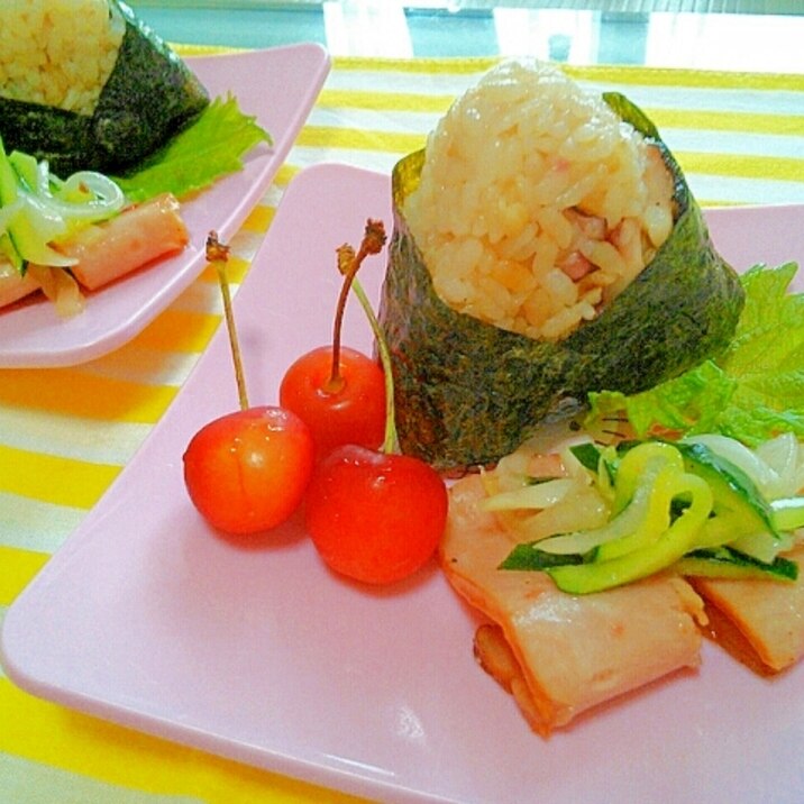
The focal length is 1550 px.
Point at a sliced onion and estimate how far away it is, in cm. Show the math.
Location: (741, 460)
Opposite edges: (691, 436), (777, 485)
Span in the image = sqrt((777 - 691)**2 + (485 - 436)**2) = 99 px
Physical span ~ 1.7 cm
Depth = focal length * physical span / span in the image = 1550 * 1.7 / 99 = 26.6 cm
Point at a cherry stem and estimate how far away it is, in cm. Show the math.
Location: (222, 281)
Opposite edges: (213, 231), (245, 409)
Span in the image = sqrt((245 - 213)**2 + (409 - 231)**2) = 181 px
Physical span ~ 3.1 cm
Depth = focal length * physical span / span in the image = 1550 * 3.1 / 181 = 26.5 cm
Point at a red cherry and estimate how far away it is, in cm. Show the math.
Location: (375, 513)
Opposite edges: (308, 489), (440, 537)
Span in the image = sqrt((440 - 308)**2 + (537 - 489)**2) = 140 px
Physical span ~ 2.4 cm
Depth = focal length * physical span / span in the image = 1550 * 2.4 / 140 = 26.6 cm
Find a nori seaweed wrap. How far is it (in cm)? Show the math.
Location: (545, 374)
Opposite edges: (396, 387), (733, 273)
Span in the image = sqrt((733 - 396)**2 + (387 - 273)**2) = 356 px
Physical span ~ 6.5 cm
Depth = focal length * physical span / span in the image = 1550 * 6.5 / 356 = 28.3 cm
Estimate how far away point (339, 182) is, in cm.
35.2
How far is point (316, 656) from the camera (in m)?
0.252
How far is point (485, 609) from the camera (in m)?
0.252
